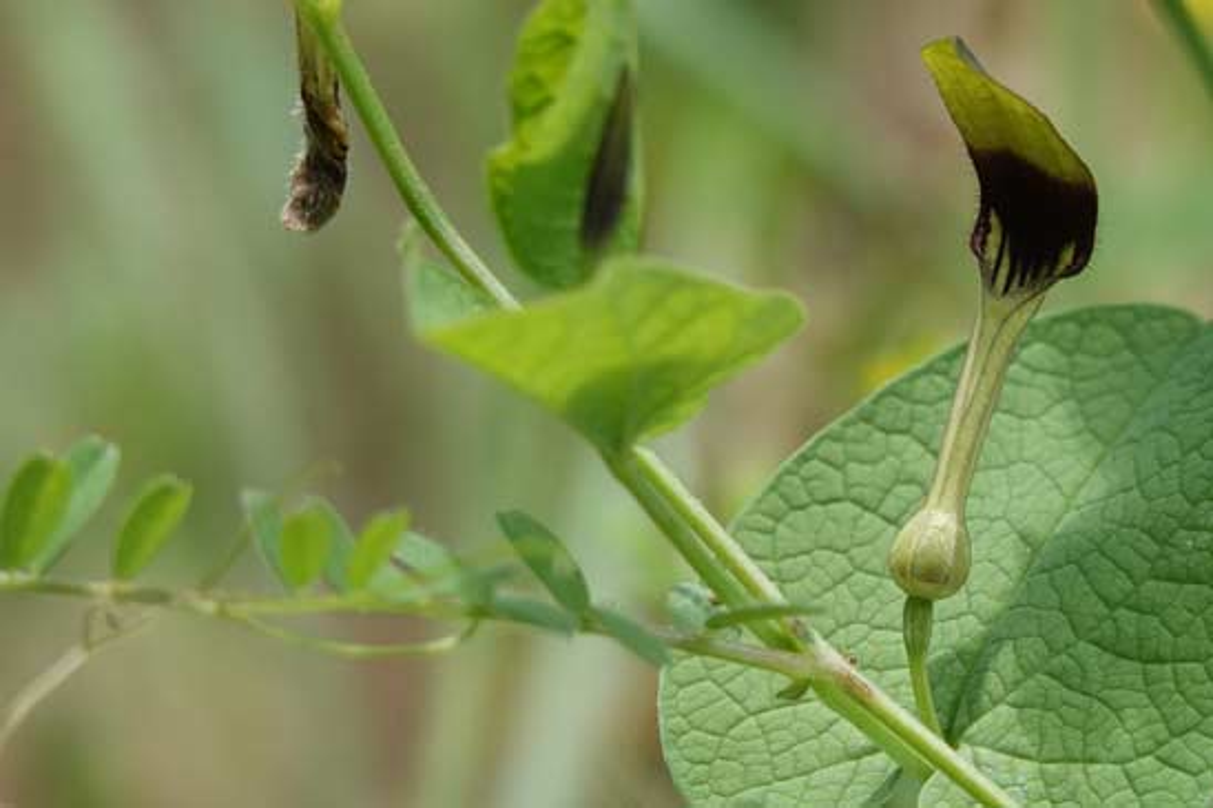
Q: how far away is the point at 335,138 from the camera in this shot
[centimeters] Round it.
A: 25 centimetres
Q: What's the distance to the yellow-green flower lip at 1017,178 from the camera position, in centimeters? Round it.
A: 25 centimetres
Q: I'm trying to tell which is farther from the camera, the point at 381,592 or the point at 835,550.
A: the point at 835,550
Q: depth from camera for the small oval leaflet at 149,525
[centimeters] Round it.
A: 26 centimetres
Q: So is the point at 1138,390 further from the camera than 49 centimetres, would you say? Return a boolean.
A: false
Q: How far is the yellow-green flower lip at 1017,178 located from the small oval leaflet at 149,525, in centimeters? Round it.
A: 7 centimetres
